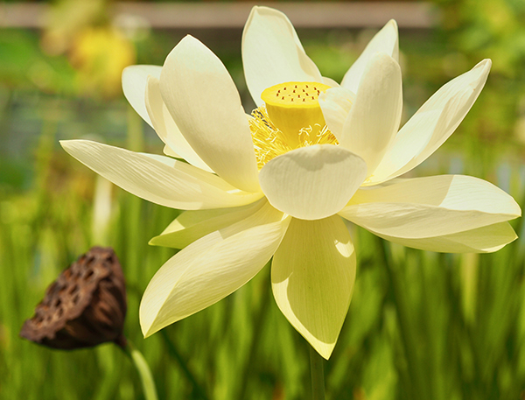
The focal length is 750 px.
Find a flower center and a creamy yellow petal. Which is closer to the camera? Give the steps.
Flower center: at (289, 120), depth ≈ 37.1 cm
Creamy yellow petal: at (158, 177), depth ≈ 33.4 cm
Compare the depths: 33.4 < 37.1
Closer to the camera: creamy yellow petal
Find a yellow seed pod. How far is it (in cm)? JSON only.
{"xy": [294, 108], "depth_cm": 36.1}
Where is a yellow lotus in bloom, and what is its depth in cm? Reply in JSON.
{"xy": [293, 175], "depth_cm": 30.6}
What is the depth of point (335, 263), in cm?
33.3
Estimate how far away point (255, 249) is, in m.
0.314
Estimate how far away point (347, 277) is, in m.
0.329
